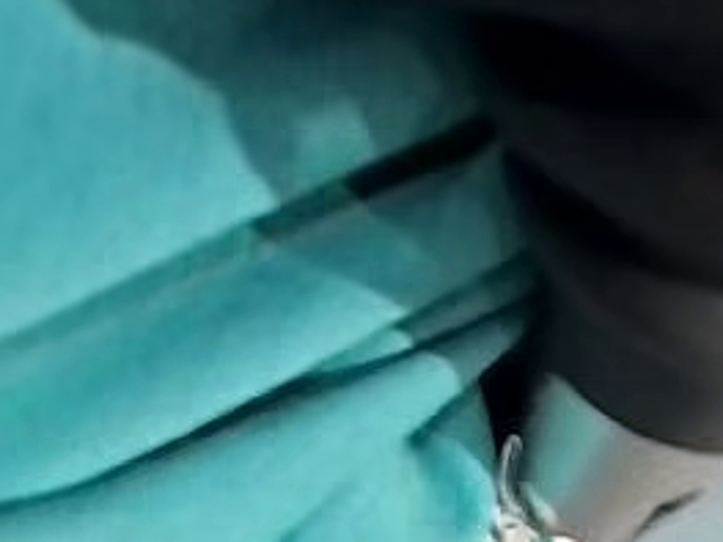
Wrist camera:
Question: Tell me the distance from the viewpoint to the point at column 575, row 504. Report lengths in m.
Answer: 0.094 meters.

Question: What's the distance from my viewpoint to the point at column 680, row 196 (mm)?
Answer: 64 millimeters.

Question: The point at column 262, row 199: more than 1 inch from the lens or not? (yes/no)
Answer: Yes.

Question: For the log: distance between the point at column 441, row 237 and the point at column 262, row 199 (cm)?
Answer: 1.6 centimeters.

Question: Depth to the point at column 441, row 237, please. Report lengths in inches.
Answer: 3.0 inches.

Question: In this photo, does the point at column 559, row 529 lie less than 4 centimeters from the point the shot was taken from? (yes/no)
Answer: No.

